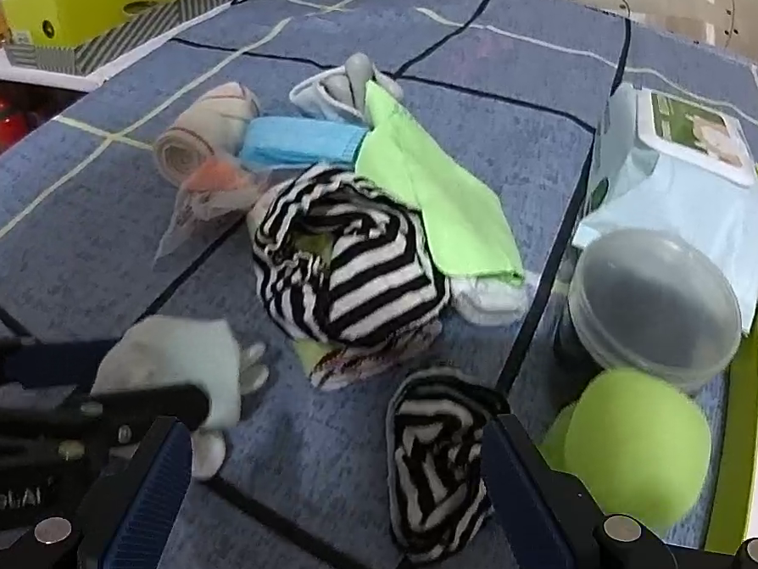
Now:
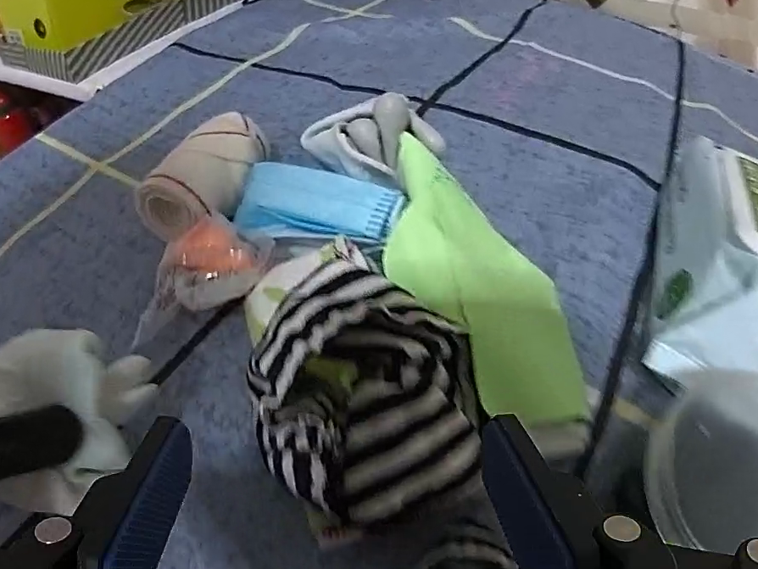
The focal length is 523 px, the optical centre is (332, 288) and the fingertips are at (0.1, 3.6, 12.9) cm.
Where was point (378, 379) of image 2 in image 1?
[351, 235]
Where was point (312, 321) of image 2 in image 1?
[302, 193]
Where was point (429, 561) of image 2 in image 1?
[402, 387]
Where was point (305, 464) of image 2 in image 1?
[299, 295]
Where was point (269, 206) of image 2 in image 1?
[265, 147]
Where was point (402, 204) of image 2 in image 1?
[369, 132]
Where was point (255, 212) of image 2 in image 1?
[254, 153]
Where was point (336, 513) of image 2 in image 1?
[324, 332]
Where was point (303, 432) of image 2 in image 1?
[297, 266]
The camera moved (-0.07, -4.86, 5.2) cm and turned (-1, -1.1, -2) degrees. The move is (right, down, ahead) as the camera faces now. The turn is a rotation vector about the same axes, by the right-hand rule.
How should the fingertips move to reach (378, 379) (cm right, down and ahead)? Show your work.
In image 1: (351, 235)
Lens distortion: small
With the camera's turn undone = (351, 235) rotated by (1, 1.1, 2) degrees = (363, 227)
Shift in y = 227 - 379 = -152 px
Pixels from centre = 227 - 288 = -61 px
Depth = (focal length * move down - pixels from centre * move ahead) / shift = (523 * (-4.86) - (-61) * 5.2) / (-152) = (-2541.78 - (-317.2)) / (-152) = -2224.58 / (-152) = 14.6 cm
Right of the camera = (x - centre x) * depth / focal length = (378 - 332) * 14.6 / 523 = 1.3 cm
Down from the camera = (y - centre y) * depth / focal length = (379 - 288) * 14.6 / 523 = 2.5 cm
Offset = (right, down, depth) - fingertips = (1.3, 2.5, 14.6) - (0.1, 3.6, 12.9) = (1.2, -1.1, 1.7) cm
Would closing now pinch that exact spot? no
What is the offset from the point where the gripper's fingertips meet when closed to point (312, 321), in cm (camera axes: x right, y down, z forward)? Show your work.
In image 1: (302, 193)
Lens distortion: small
With the camera's turn undone = (302, 193) rotated by (1, 1.1, 2) degrees = (315, 183)
Shift in y = 183 - 321 = -138 px
Pixels from centre = 183 - 288 = -105 px
Depth = (focal length * move down - pixels from centre * move ahead) / shift = (523 * (-4.86) - (-105) * 5.2) / (-138) = (-2541.78 - (-546)) / (-138) = -1995.78 / (-138) = 14.5 cm
Right of the camera = (x - centre x) * depth / focal length = (312 - 332) * 14.5 / 523 = -0.6 cm
Down from the camera = (y - centre y) * depth / focal length = (321 - 288) * 14.5 / 523 = 0.9 cm
Offset = (right, down, depth) - fingertips = (-0.6, 0.9, 14.5) - (0.1, 3.6, 12.9) = (-0.7, -2.7, 1.6) cm
Would closing now pinch that exact spot? no
